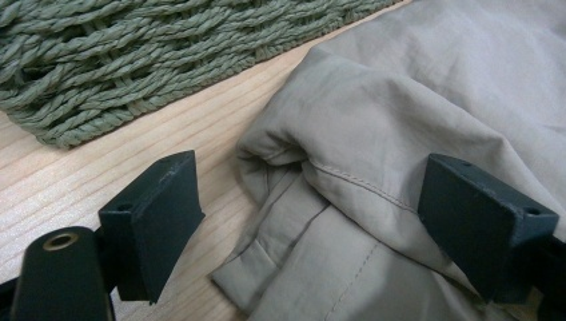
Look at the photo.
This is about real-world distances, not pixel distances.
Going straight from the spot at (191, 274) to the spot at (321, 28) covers 12.4 centimetres.
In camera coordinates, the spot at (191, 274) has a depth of 9.3 centimetres.
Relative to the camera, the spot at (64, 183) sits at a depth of 10.1 centimetres.
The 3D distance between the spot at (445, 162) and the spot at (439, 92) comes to 4.1 centimetres.
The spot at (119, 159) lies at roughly 10.7 centimetres from the camera.
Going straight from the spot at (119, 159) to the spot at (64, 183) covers 1.9 centimetres.
